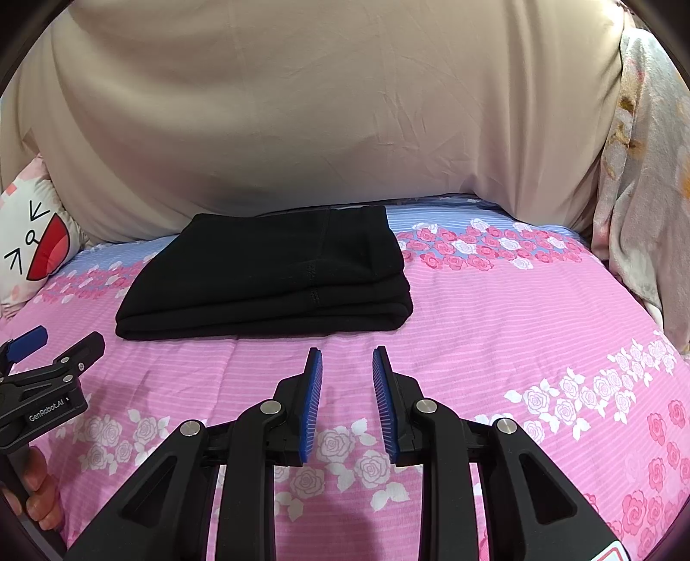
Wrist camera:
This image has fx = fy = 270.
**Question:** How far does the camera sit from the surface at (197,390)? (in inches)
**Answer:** Approximately 6.8 in.

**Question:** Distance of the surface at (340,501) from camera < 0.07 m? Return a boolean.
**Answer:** false

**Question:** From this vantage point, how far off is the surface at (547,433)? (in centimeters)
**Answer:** Close to 12.3 cm.

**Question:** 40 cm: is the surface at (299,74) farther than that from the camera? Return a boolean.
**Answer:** false

